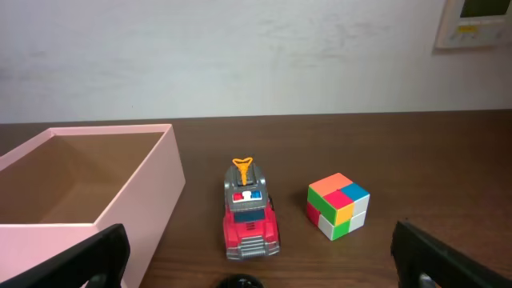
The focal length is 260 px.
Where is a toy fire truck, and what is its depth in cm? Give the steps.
Location: (251, 232)
Edge pixels: (242, 160), (254, 256)
Span in pixels = sqrt((254 - 242)**2 + (256 - 160)**2) = 97 px
Actual span ~ 10.6 cm
Distance from the camera = focal length * actual span / span in pixels = 260 * 10.6 / 97 = 28.4 cm
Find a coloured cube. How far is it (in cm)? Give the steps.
Location: (338, 199)
Edge pixels: (309, 218), (365, 191)
Span in pixels = sqrt((365 - 309)**2 + (218 - 191)**2) = 62 px
Actual span ~ 7.3 cm
Distance from the camera = focal length * actual span / span in pixels = 260 * 7.3 / 62 = 30.6 cm
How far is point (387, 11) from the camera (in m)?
0.50
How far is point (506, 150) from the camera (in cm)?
43.9
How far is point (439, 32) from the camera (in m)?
0.51
